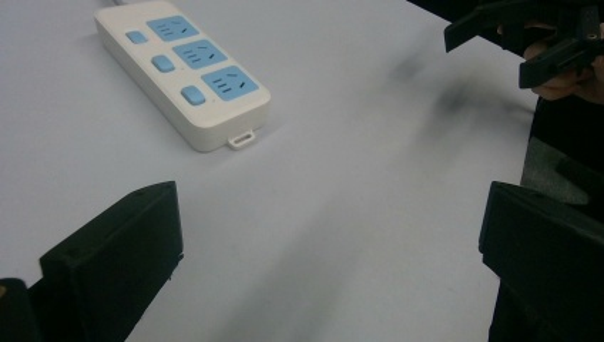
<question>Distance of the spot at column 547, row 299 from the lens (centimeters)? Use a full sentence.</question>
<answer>The depth of the spot at column 547, row 299 is 6.5cm.</answer>
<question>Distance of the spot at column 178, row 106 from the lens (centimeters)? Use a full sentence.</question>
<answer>The depth of the spot at column 178, row 106 is 21.8cm.</answer>
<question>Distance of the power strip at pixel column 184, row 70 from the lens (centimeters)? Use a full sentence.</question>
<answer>The depth of the power strip at pixel column 184, row 70 is 24.0cm.</answer>
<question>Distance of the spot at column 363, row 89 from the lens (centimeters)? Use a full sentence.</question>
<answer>The depth of the spot at column 363, row 89 is 32.9cm.</answer>
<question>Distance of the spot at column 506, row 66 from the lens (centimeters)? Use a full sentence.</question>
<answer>The depth of the spot at column 506, row 66 is 44.5cm.</answer>
